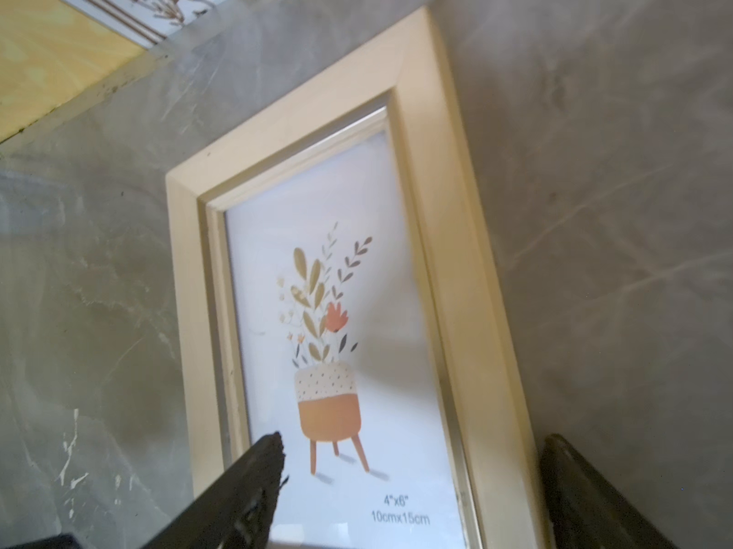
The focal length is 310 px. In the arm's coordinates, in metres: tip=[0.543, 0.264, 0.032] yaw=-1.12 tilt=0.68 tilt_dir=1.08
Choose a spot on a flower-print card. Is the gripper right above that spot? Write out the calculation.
Flower-print card: at (341, 378)
Going straight down, the gripper lands at: (427, 421)
Gap right in the picture ≈ -0.040 m
Gap up in the picture ≈ 0.012 m
Picture right, in the arm's axes = (cos(yaw), sin(yaw)) = (cos(-1.12), sin(-1.12)) = (0.436, -0.900)
Picture up, in the arm's axes = (-sin(yaw), cos(yaw)) = (0.900, 0.436)
Move = gap right × picture right + gap up × picture up = -0.040 × (0.436, -0.900) + 0.012 × (0.900, 0.436) = (-0.007, 0.041) m
Goal = tip + move = (0.543, 0.264) + (-0.007, 0.041) = (0.536, 0.305) m
Length of the move = √((-0.007)² + 0.041²) = 0.042 m
Lined up (within 0.02 m)? 0.042 ≥ 0.02, so no
